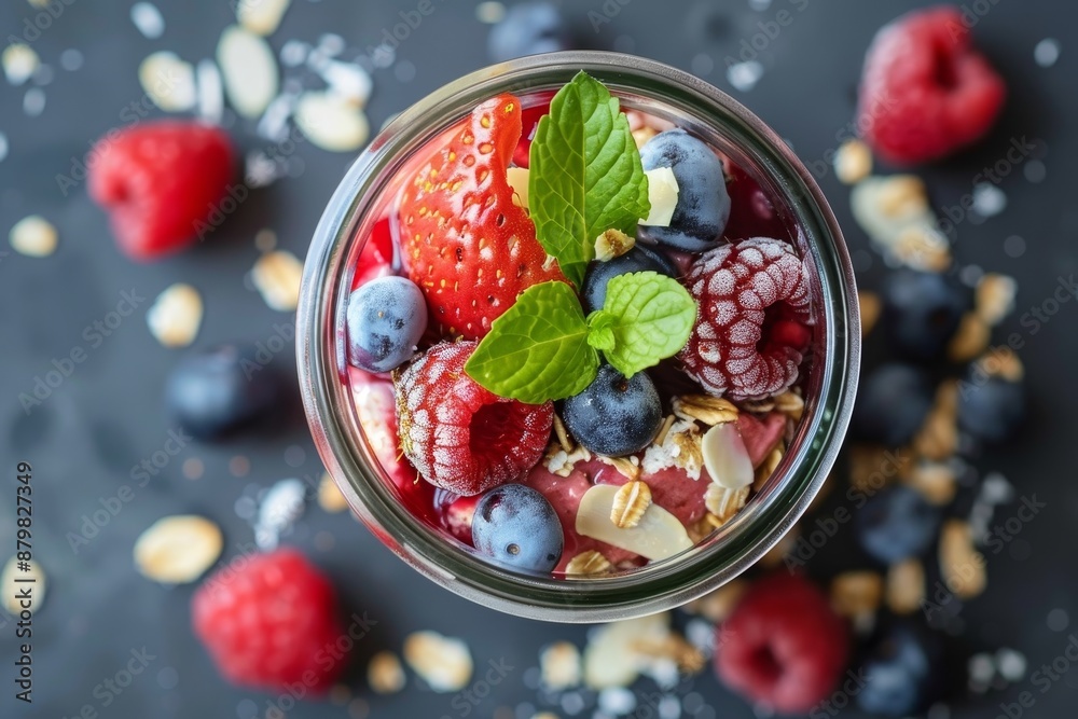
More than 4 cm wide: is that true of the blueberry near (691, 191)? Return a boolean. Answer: False
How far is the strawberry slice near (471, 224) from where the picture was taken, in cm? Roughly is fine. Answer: The camera is 20 cm from the strawberry slice near (471, 224).
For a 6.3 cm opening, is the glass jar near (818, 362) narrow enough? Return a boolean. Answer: False
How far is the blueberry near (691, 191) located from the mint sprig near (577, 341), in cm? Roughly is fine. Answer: roughly 3 cm
